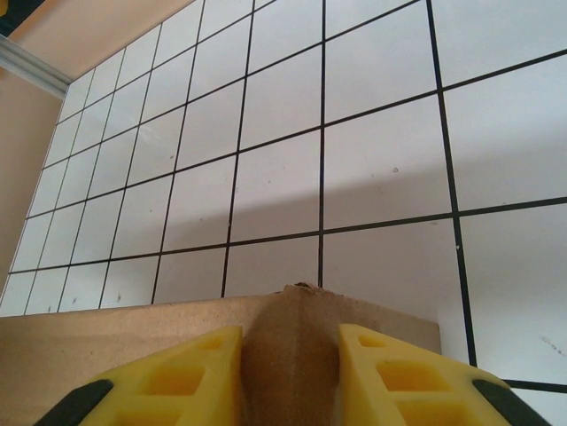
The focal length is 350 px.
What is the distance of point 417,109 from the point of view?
0.882ft

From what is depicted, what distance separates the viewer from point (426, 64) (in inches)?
10.89

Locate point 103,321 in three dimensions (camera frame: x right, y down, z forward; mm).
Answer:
(-69, 40, 133)

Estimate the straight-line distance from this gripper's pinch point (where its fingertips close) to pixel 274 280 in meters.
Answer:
0.201

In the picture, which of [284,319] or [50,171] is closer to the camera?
[284,319]

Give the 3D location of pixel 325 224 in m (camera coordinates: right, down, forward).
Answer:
(0.034, 0.006, 0.283)

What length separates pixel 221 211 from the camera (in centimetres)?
35.4

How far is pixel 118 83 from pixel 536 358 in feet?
2.159

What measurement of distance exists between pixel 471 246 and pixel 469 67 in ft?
0.443

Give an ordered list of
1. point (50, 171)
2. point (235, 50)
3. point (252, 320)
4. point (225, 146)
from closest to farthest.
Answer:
point (252, 320), point (225, 146), point (235, 50), point (50, 171)

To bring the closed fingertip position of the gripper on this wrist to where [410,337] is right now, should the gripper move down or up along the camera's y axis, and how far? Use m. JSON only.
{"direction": "down", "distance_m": 0.023}

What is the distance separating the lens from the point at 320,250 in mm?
278

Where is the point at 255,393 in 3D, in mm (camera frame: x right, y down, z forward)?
(-7, 43, 84)

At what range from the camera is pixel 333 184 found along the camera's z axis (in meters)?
0.290

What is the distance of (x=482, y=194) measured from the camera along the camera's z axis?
0.737 feet

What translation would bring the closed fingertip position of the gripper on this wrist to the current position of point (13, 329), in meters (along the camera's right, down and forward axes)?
(-0.131, 0.019, 0.072)

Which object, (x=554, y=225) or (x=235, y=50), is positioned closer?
(x=554, y=225)

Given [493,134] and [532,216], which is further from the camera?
[493,134]

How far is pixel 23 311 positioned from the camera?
0.527 meters

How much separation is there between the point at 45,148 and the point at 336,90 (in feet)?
2.139

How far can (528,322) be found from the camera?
191 millimetres

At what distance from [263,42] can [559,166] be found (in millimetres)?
323

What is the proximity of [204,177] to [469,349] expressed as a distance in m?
0.296

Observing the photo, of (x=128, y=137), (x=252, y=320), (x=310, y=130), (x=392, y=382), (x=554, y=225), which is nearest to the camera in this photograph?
(x=392, y=382)

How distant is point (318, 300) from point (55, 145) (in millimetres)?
745

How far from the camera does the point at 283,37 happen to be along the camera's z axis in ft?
1.266

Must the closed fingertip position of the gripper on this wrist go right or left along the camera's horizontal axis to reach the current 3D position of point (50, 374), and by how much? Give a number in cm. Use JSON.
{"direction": "left", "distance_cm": 9.5}
